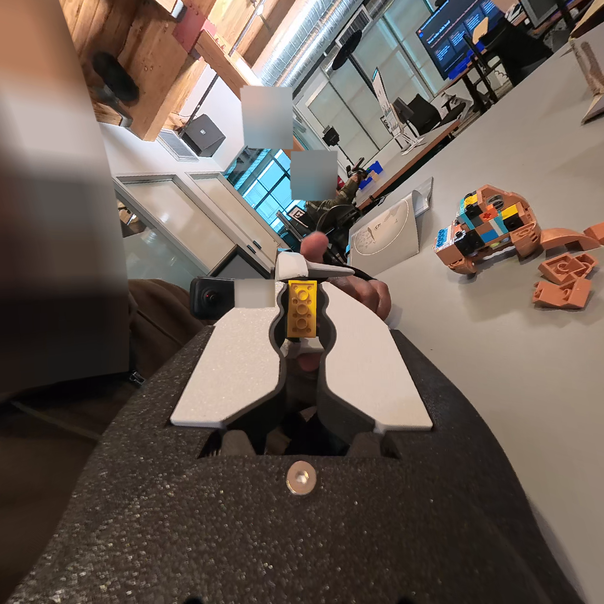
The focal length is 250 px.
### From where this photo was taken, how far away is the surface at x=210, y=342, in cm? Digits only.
8.7

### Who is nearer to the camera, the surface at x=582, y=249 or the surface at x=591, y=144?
surface at x=582, y=249

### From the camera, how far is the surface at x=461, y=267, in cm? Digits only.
21.3

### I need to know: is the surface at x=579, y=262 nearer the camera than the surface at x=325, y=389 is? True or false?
False.

